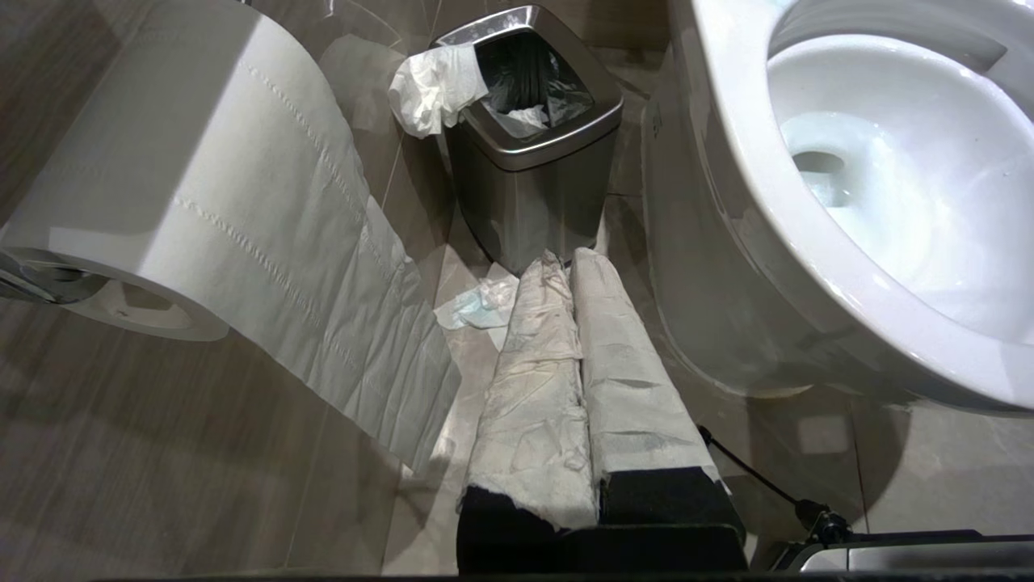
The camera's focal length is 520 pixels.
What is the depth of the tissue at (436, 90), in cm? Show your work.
Actual span: about 10.5 cm
Opposite edges: (391, 106), (481, 76)
Apparent span = sqrt((481 - 391)^2 + (106 - 76)^2) = 95 px
Depth = focal length * actual span / apparent span = 520 * 10.5 / 95 = 57.5 cm
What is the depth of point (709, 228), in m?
0.578
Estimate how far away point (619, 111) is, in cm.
58.4
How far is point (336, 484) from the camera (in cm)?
50.7
